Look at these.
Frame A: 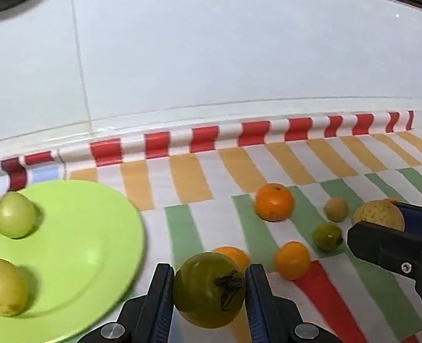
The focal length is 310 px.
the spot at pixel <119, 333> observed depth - 75mm
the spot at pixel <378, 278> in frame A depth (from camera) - 254mm
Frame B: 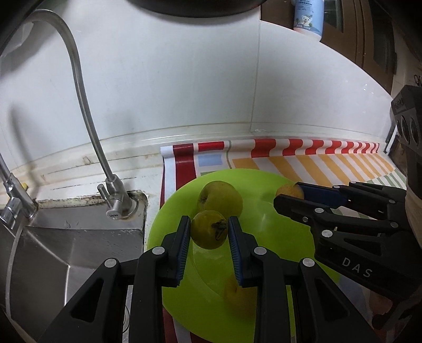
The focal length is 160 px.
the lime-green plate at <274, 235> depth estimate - 172mm
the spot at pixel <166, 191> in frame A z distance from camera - 369mm
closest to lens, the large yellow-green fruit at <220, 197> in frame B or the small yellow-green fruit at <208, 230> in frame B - the small yellow-green fruit
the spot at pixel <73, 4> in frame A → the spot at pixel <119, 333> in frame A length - 373mm
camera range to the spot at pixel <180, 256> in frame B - 78mm
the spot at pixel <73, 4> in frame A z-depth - 314mm
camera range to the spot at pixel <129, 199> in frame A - 356mm
